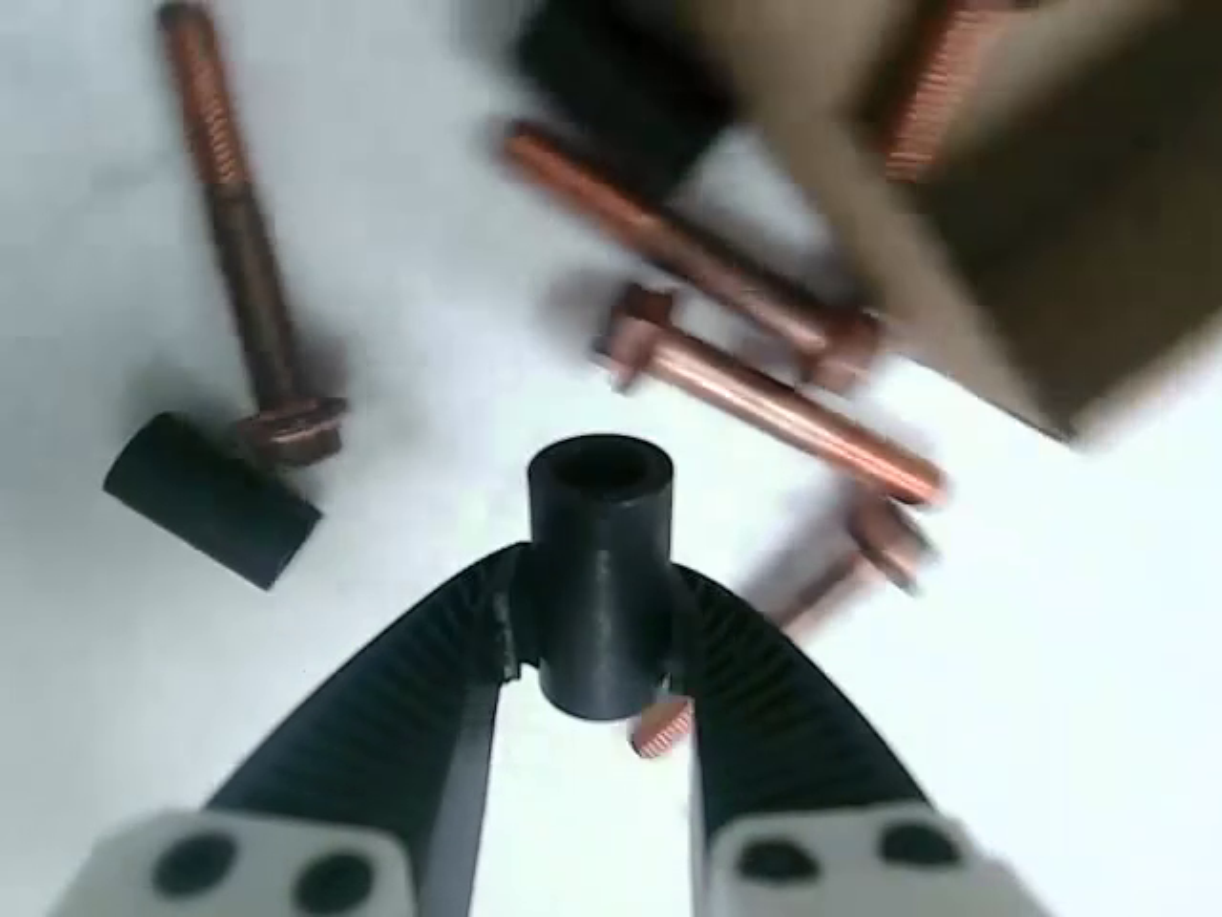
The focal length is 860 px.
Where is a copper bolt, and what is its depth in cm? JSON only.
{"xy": [837, 342], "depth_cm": 15.4}
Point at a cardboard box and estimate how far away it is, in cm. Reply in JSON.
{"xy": [1045, 272], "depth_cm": 14.5}
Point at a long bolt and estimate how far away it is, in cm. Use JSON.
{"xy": [642, 342], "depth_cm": 14.9}
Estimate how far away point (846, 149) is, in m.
0.12
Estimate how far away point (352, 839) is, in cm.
7.6
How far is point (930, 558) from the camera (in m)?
0.18
